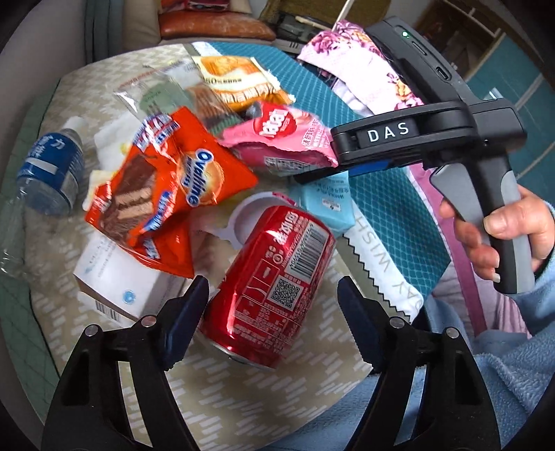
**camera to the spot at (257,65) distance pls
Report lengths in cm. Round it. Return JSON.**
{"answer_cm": 19}

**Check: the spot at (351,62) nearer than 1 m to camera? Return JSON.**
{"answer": true}

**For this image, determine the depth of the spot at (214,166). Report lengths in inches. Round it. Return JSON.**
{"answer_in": 4}

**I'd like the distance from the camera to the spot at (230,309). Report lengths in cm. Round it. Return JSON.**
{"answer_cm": 9}

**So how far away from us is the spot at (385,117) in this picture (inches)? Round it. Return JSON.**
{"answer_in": 3}

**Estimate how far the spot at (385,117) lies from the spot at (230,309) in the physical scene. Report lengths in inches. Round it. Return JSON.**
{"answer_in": 5}

